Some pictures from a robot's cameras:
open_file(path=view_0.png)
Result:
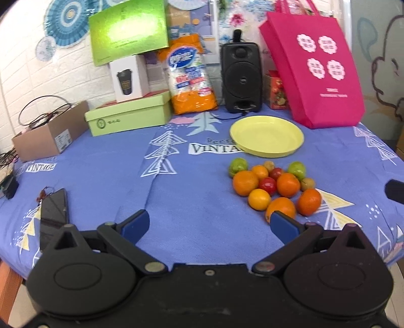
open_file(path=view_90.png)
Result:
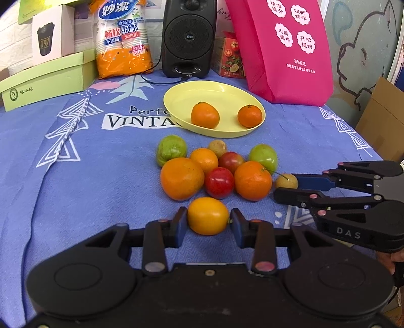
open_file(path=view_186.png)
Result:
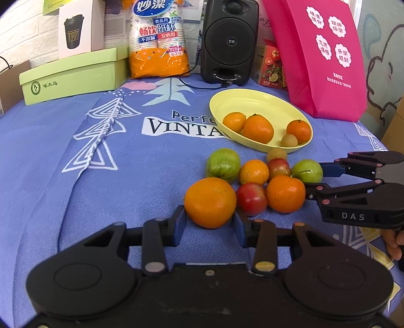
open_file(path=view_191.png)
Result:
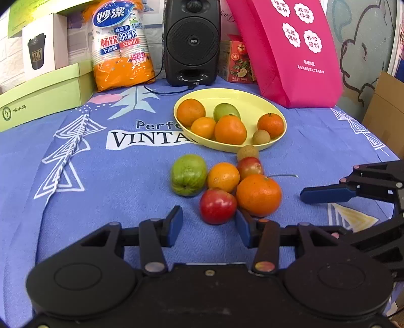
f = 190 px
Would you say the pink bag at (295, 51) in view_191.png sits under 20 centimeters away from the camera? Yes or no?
no
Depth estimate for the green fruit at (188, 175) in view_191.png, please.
The green fruit at (188, 175) in view_191.png sits about 17.2 centimeters away.
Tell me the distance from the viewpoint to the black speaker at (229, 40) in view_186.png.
The camera is 35.1 centimeters from the black speaker at (229, 40) in view_186.png.
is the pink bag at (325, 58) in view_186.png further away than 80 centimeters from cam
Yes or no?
no
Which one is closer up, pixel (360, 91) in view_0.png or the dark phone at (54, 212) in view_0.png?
The dark phone at (54, 212) in view_0.png is nearer.
